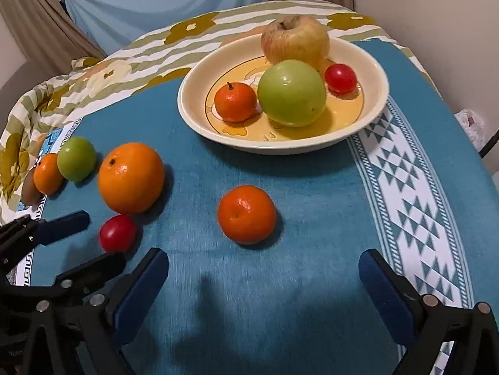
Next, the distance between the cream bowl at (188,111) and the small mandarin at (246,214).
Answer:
Estimated: 108 millimetres.
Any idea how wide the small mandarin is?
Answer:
Something like 36 millimetres.
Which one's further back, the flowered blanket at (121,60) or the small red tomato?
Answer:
The flowered blanket.
